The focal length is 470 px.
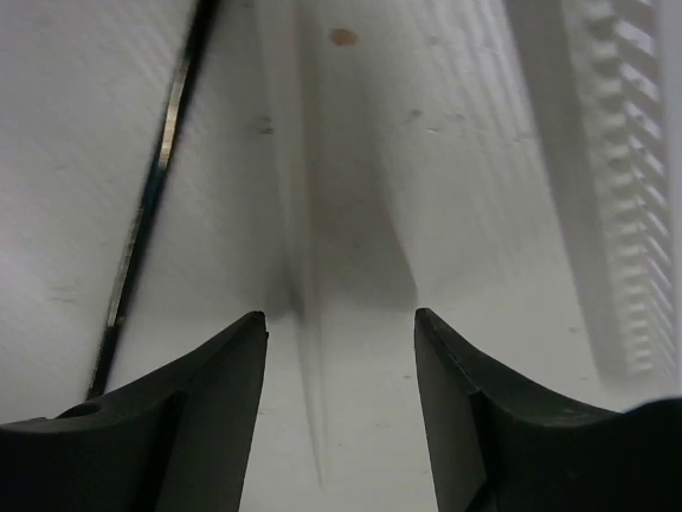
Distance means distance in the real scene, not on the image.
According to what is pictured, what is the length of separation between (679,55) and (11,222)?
17.3cm

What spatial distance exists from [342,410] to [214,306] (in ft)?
0.245

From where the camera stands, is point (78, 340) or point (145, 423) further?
point (78, 340)

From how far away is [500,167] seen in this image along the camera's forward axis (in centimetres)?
12.3

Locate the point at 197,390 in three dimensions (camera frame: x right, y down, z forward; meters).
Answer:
(-0.026, 0.025, 0.086)

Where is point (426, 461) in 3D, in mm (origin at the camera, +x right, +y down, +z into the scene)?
(42, 99, 224)

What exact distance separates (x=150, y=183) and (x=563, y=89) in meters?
0.106

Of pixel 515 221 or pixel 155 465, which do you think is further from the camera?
pixel 515 221

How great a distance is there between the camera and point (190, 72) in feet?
0.347

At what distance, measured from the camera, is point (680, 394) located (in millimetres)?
194

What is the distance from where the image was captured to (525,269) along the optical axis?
0.481 ft

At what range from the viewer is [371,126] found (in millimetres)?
115

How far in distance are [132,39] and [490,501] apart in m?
0.111

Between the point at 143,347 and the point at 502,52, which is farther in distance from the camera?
the point at 143,347

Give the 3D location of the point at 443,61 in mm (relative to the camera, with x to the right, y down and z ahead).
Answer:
(23, -44, 106)

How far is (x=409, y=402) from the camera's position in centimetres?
19.1

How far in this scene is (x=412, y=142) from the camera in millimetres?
118

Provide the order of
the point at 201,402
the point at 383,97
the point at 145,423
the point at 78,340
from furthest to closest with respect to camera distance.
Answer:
the point at 78,340 > the point at 383,97 > the point at 201,402 > the point at 145,423

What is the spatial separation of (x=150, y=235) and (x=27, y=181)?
32 millimetres

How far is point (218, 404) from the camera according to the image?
0.321ft

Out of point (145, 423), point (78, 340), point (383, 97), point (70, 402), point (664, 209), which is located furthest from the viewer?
point (70, 402)

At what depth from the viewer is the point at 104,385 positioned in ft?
0.577

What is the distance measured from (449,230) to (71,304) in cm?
12.0
